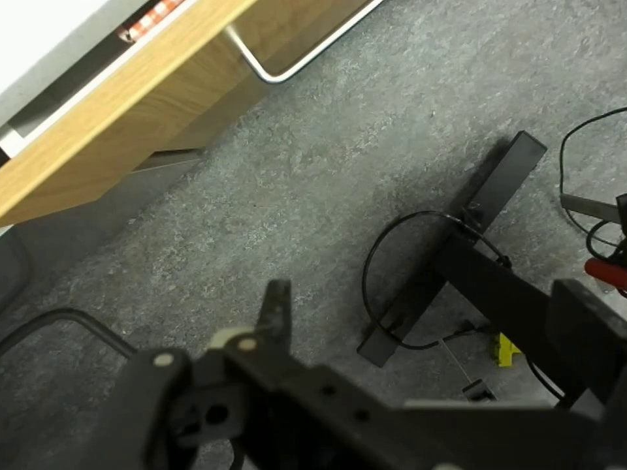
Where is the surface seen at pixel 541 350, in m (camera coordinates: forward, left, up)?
(0.580, -0.279, -0.141)

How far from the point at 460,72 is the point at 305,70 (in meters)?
0.34

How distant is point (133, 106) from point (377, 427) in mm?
222

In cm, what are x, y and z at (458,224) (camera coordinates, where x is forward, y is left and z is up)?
(107.3, -32.6, 2.4)

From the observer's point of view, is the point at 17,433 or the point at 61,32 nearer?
the point at 61,32

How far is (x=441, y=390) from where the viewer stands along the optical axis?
3.961 feet

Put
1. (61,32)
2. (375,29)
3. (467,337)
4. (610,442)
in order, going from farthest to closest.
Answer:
1. (467,337)
2. (375,29)
3. (61,32)
4. (610,442)

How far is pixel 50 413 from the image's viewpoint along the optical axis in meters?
1.20

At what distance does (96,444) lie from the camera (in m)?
0.08

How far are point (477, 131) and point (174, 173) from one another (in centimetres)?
68.0

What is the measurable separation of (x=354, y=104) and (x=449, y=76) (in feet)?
0.72

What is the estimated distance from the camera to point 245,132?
3.506 feet

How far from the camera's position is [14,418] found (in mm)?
1202

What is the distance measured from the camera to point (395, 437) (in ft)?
0.25

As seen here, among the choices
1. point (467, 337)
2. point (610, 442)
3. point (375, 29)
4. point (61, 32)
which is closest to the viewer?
point (610, 442)

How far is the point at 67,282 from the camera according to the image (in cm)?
112.9

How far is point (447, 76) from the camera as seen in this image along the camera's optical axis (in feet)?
3.45

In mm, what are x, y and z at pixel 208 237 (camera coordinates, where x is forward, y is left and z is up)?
(1117, 244, -5)

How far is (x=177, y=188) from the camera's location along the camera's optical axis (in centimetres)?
109.1

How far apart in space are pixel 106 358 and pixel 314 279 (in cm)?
54.3

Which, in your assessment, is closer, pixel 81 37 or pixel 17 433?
pixel 81 37

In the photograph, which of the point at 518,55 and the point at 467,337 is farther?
the point at 467,337

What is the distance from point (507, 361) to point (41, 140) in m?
1.15
